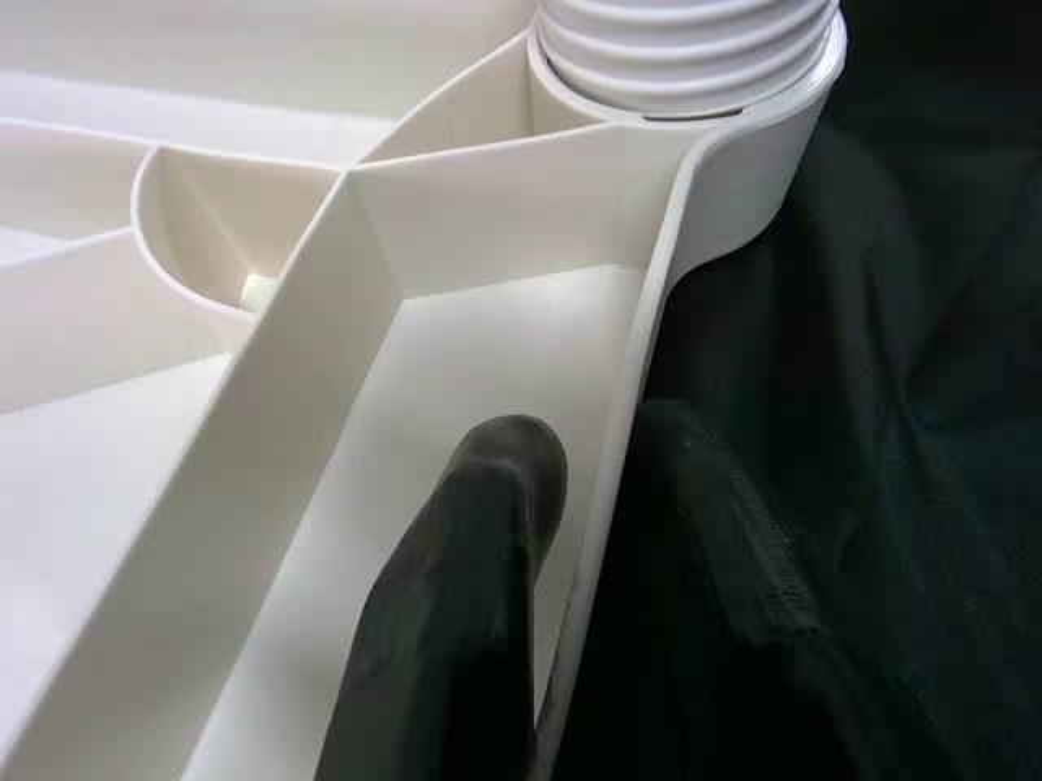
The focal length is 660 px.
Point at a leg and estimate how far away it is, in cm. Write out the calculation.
Pixel: (692, 49)
Endpoints: (547, 60), (811, 60)
Size in pixels = 811 − 547 = 264 px
Actual size ≈ 4.4 cm
Distance from the camera = focal length × actual size / size in pixels = 660 × 4.4 / 264 = 11.0 cm
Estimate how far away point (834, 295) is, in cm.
12.5
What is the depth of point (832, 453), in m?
0.111
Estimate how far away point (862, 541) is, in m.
0.102
